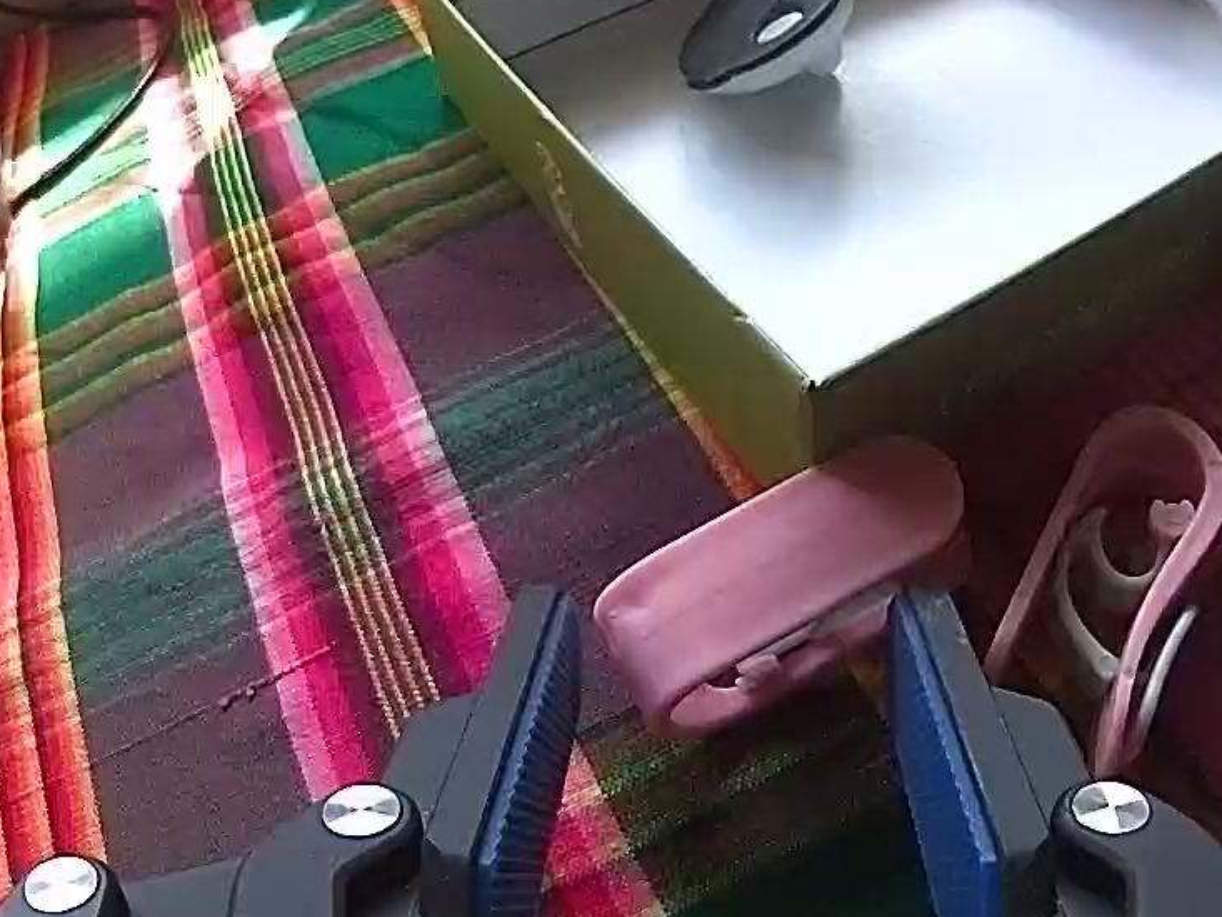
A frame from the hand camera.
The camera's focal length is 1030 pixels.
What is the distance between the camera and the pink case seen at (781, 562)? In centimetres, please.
approx. 12.0 centimetres
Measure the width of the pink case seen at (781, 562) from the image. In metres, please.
approx. 0.023 metres
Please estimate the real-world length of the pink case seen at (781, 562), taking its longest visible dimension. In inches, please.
approx. 1.9 inches
